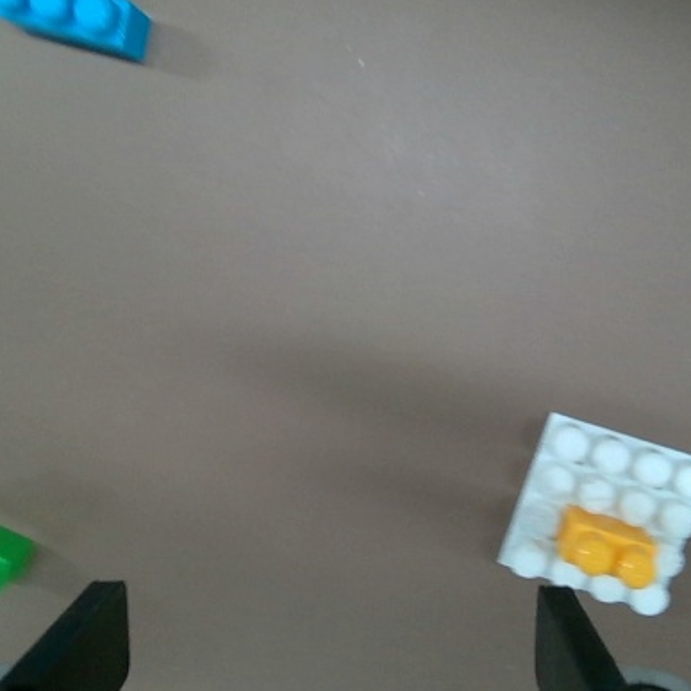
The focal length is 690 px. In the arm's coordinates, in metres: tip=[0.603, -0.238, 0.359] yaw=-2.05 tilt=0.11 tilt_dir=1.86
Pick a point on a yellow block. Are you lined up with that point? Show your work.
Yellow block: at (597, 543)
Where the gripper would land: (404, 340)
Gap right in the picture ≈ 0.138 m
Gap up in the picture ≈ -0.137 m
Picture right, in the arm's axes = (cos(yaw), sin(yaw)) = (cos(-2.05), sin(-2.05)) = (-0.461, -0.887)
Picture up, in the arm's axes = (-sin(yaw), cos(yaw)) = (0.887, -0.461)
Move = gap right · picture right + gap up · picture up = 0.138 · (-0.461, -0.887) + (-0.137) · (0.887, -0.461) = (-0.185, -0.059) m
Target = tip + move = (0.603, -0.238) + (-0.185, -0.059) = (0.418, -0.297) m
Distance to move = √((-0.185)² + (-0.059)²) = 0.194 m
Lined up (within 0.02 m)? 0.194 ≥ 0.02, so no
